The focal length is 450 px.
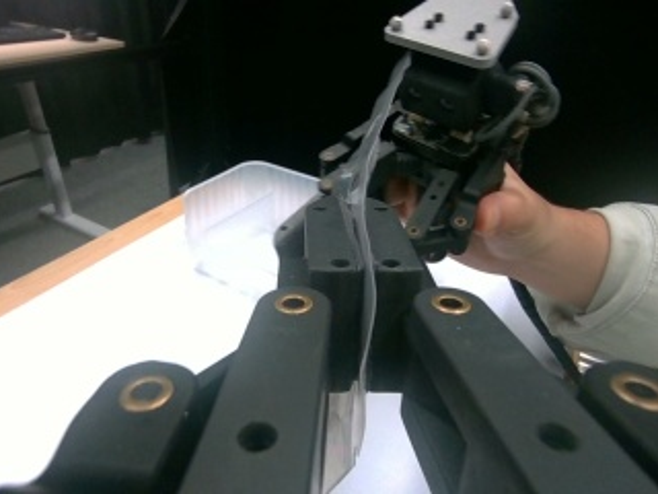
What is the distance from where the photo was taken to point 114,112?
238.1 cm

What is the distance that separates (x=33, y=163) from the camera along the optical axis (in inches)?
64.28

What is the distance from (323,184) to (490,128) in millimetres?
91

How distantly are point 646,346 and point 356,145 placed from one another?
0.850ft

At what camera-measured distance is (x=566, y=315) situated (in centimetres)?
34.4

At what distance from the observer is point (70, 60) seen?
44.30 inches

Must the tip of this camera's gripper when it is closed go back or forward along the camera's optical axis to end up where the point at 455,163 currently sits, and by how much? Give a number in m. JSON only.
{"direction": "forward", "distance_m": 0.128}

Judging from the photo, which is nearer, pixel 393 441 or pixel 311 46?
pixel 393 441

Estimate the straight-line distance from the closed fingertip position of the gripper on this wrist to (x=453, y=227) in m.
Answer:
0.120

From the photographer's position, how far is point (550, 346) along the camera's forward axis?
0.444 m

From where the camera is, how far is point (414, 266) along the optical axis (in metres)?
0.086

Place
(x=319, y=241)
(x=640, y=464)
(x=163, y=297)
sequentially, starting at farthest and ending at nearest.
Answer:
1. (x=163, y=297)
2. (x=319, y=241)
3. (x=640, y=464)

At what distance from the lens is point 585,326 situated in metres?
0.331

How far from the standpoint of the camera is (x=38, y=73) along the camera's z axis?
1070 mm

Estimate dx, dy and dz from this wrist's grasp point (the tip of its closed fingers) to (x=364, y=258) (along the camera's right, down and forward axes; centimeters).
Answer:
(0.6, 0.7, -1.7)

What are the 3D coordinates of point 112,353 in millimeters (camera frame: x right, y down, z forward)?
(-202, 99, 408)

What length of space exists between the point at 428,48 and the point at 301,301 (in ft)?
0.596

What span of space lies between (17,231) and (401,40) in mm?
1996

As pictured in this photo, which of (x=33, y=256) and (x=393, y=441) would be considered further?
(x=33, y=256)

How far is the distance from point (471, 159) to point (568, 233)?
0.112 metres

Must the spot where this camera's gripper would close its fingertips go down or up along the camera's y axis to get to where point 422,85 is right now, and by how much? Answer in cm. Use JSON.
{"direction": "up", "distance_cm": 8.0}

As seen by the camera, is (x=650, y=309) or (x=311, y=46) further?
(x=311, y=46)

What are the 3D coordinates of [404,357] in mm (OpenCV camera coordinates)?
(15, 21, 87)

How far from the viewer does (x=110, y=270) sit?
51.4 centimetres

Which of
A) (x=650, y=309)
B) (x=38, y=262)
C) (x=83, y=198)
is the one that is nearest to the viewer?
(x=650, y=309)

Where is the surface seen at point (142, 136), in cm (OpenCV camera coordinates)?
(-109.6, -64.8, 259.3)

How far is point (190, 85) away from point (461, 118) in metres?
1.393
